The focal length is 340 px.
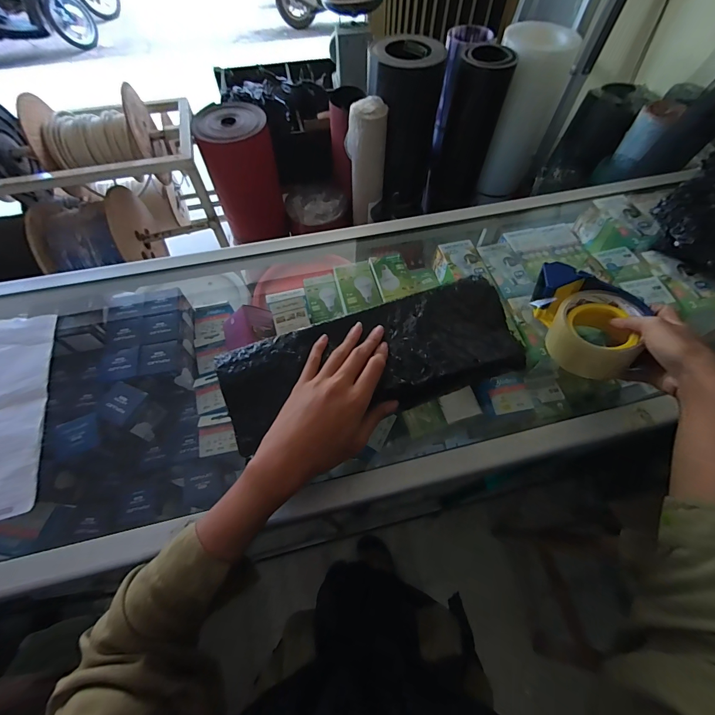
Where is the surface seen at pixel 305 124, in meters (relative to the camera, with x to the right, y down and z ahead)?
(-0.212, -0.951, 1.367)

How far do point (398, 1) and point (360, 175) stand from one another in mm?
1362

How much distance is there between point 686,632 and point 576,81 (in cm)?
198.4

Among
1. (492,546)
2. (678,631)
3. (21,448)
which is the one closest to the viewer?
(678,631)

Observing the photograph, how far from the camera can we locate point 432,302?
35.3 centimetres

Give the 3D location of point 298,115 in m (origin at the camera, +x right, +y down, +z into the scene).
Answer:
(-0.255, -1.044, 1.449)

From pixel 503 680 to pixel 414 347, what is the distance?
4.846ft

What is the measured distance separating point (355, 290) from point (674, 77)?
1494mm

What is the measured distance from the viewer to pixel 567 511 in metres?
1.45

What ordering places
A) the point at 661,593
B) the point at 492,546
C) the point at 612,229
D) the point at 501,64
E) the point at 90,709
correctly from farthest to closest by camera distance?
the point at 492,546
the point at 501,64
the point at 612,229
the point at 661,593
the point at 90,709

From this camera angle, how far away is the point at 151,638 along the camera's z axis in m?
0.25

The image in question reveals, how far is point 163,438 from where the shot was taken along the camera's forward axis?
0.53m

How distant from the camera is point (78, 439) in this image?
0.44 m

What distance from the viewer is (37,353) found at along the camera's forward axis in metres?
0.42

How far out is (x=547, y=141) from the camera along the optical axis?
1605 mm

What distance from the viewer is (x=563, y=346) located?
38.2 cm

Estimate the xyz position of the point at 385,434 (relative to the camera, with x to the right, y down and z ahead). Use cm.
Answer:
(4.1, 11.4, 49.4)

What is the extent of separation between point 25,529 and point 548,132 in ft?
7.16

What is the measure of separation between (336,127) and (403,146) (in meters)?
0.28

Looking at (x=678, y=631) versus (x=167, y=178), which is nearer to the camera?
(x=678, y=631)

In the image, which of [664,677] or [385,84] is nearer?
[664,677]

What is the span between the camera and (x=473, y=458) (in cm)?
35.9
